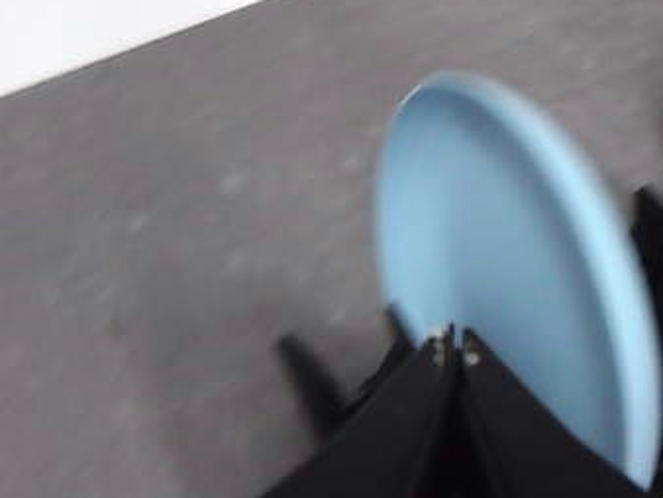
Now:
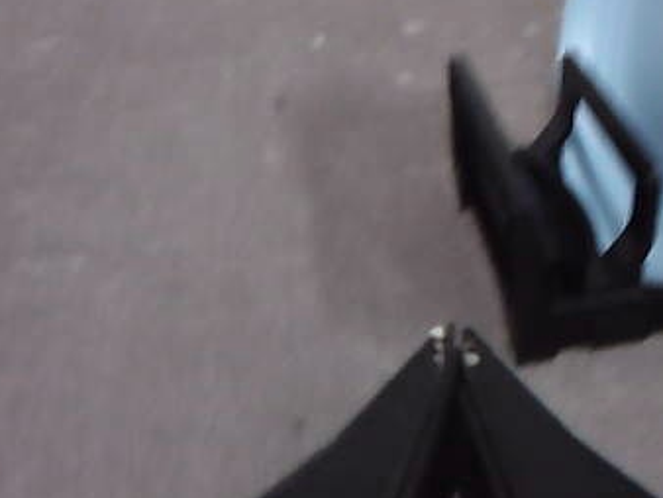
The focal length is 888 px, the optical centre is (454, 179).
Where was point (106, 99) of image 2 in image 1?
out of view
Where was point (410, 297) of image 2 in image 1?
out of view
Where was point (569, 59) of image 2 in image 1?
[392, 320]
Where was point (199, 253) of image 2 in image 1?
out of view
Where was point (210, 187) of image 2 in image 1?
[69, 472]
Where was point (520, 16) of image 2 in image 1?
[337, 145]
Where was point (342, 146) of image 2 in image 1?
[191, 380]
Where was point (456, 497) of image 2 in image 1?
on the gripper
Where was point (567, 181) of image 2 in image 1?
hidden
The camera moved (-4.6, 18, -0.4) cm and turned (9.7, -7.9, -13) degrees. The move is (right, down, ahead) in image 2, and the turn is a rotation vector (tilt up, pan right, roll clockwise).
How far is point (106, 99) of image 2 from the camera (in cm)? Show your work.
Same point in image 1: out of view, so can't triangulate
Estimated depth ≈ 54.3 cm
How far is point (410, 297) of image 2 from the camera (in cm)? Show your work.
Same point in image 1: out of view, so can't triangulate
Estimated depth ≈ 37.9 cm
